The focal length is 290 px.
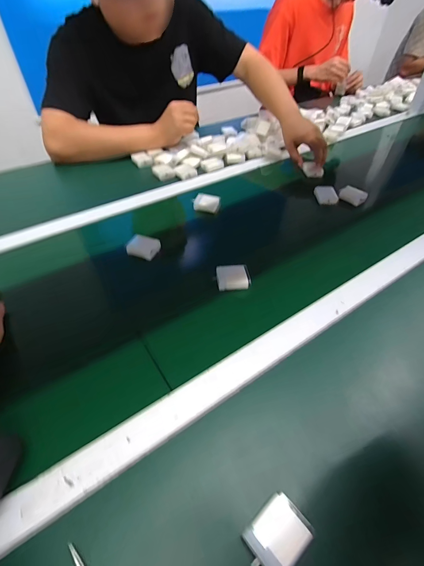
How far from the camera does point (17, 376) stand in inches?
14.71

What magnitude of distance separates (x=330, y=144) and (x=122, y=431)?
913 millimetres

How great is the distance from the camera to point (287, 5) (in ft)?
3.660

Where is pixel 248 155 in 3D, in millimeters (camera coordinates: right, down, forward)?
(96, -341, 782)

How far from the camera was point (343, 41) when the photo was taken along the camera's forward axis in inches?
51.87

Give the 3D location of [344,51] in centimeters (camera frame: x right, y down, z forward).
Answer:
(60.5, -105.7, 133.7)

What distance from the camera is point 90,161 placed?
30.42 inches

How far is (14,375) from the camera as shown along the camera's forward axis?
0.373 meters

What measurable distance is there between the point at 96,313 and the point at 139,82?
810 mm

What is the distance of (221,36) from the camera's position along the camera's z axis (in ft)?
2.801

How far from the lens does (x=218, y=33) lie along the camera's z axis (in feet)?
2.796

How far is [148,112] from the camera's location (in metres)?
0.975

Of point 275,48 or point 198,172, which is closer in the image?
point 198,172

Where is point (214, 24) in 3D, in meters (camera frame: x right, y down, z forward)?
(0.008, -0.744, 0.843)

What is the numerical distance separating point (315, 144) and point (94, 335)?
64.8 centimetres

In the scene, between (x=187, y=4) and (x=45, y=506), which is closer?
(x=45, y=506)

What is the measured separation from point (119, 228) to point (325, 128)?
72.7 centimetres

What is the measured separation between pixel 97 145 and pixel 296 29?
39.47 inches

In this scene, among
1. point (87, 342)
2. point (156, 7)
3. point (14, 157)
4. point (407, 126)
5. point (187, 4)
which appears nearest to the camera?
point (87, 342)

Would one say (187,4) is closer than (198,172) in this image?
No

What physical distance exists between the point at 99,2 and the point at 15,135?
97.4cm

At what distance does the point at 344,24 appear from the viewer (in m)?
1.265

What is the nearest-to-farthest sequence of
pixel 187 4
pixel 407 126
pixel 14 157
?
pixel 187 4 < pixel 407 126 < pixel 14 157
